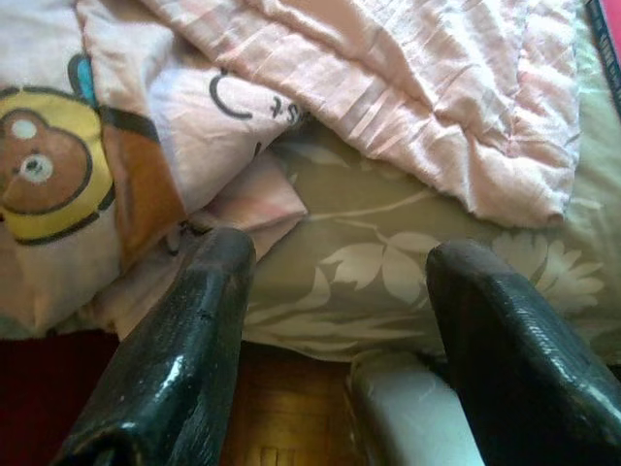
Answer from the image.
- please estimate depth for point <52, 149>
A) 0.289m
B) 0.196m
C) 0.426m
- B
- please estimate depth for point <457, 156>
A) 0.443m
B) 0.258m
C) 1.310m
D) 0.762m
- B
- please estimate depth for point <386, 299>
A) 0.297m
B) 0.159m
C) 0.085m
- A
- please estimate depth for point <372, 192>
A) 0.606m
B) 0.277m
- B
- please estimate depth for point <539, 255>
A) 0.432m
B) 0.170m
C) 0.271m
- C
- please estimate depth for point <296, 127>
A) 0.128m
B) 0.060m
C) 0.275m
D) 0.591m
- C
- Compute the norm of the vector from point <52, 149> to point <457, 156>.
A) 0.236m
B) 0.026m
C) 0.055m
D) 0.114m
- A
